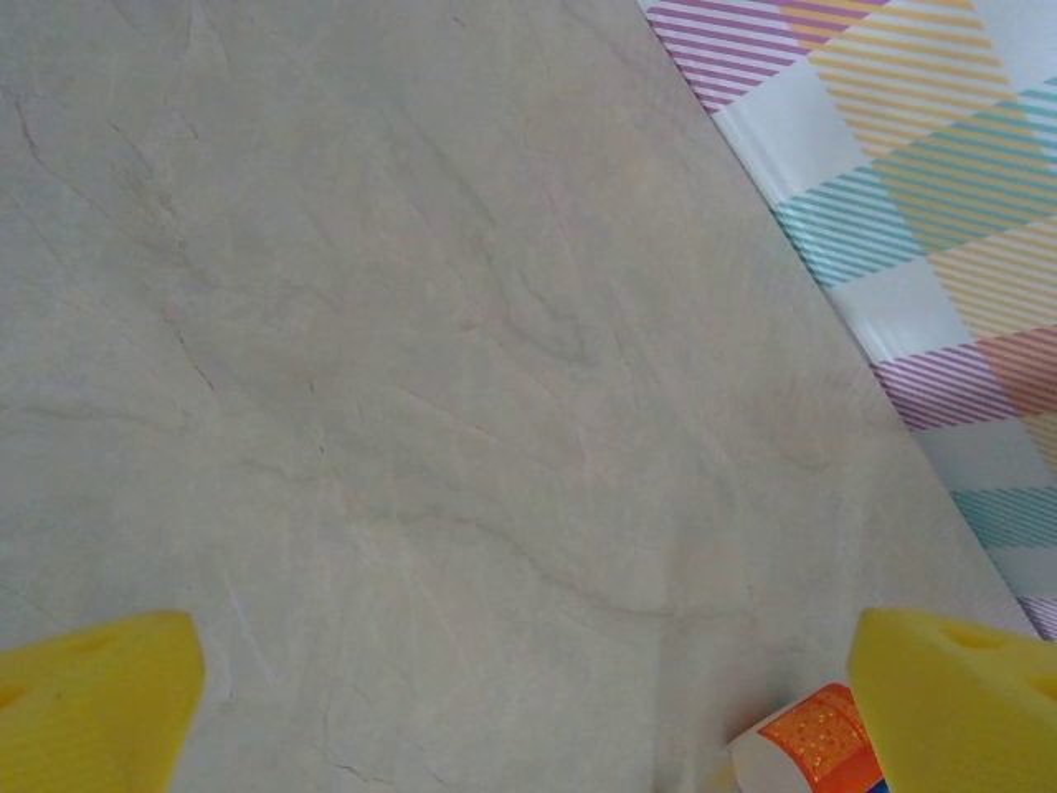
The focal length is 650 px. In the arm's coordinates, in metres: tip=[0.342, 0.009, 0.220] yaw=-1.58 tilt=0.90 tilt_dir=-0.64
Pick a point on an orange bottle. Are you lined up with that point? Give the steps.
Orange bottle: at (805, 749)
Spot straight below the gripper: (213, 588)
Gap right in the picture ≈ 0.301 m
Gap up in the picture ≈ -0.095 m
Picture right, in the arm's axes = (cos(yaw), sin(yaw)) = (cos(-1.58), sin(-1.58)) = (-0.009, -1.000)
Picture up, in the arm's axes = (-sin(yaw), cos(yaw)) = (1.000, -0.009)
Move = gap right × picture right + gap up × picture up = 0.301 × (-0.009, -1.000) + (-0.095) × (1.000, -0.009) = (-0.098, -0.300) m
Goal = tip + move = (0.342, 0.009) + (-0.098, -0.300) = (0.244, -0.291) m
Length of the move = √((-0.098)² + (-0.300)²) = 0.316 m
Lined up (within 0.02 m)? 0.316 ≥ 0.02, so no
